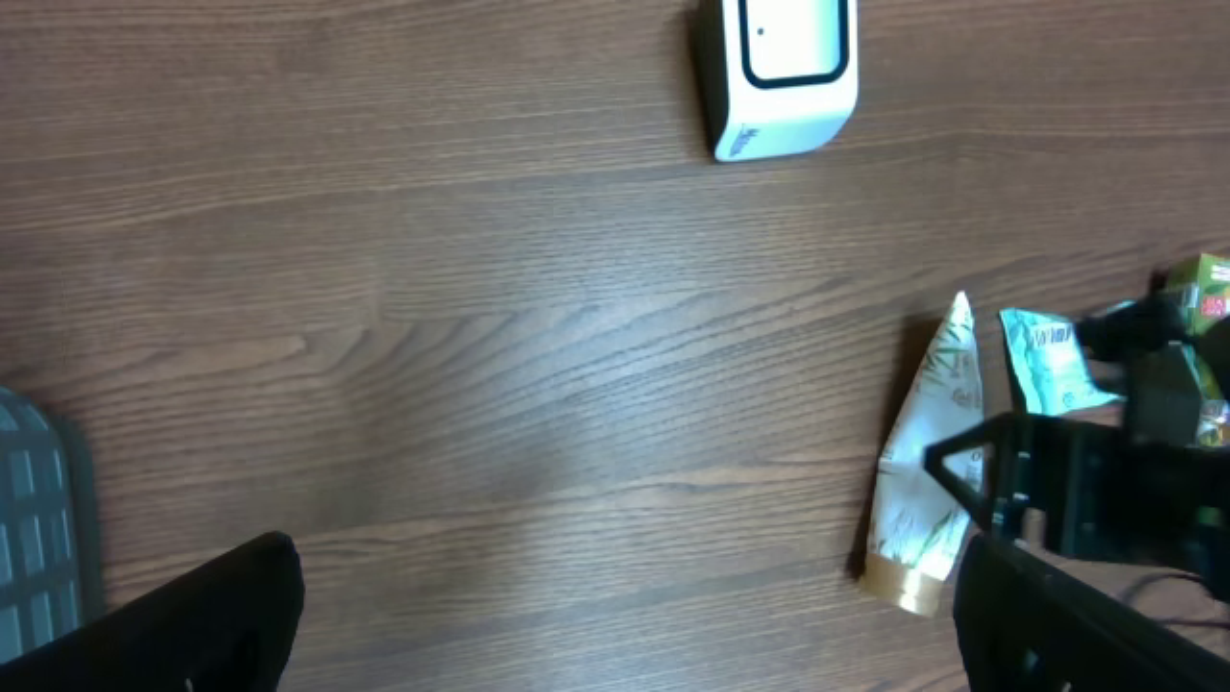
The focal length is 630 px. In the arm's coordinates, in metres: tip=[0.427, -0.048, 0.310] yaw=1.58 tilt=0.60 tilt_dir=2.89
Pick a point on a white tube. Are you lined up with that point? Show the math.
White tube: pixel (919, 519)
Where the gripper would land if it went straight down: (530, 455)
Error right in the picture ≈ 0.253 m
Error up in the picture ≈ -0.040 m
Picture right, in the arm's axes = (cos(yaw), sin(yaw)) = (cos(1.58), sin(1.58)) = (-0.009, 1.000)
Picture up, in the arm's axes = (-sin(yaw), cos(yaw)) = (-1.000, -0.009)
Move = error right × picture right + error up × picture up = 0.253 × (-0.009, 1.000) + (-0.040) × (-1.000, -0.009) = (0.038, 0.253) m
Goal = tip + move = (0.427, -0.048) + (0.038, 0.253) = (0.465, 0.205) m
Length of the move = √(0.038² + 0.253²) = 0.256 m
Lined up (within 0.02 m)? 0.256 ≥ 0.02, so no
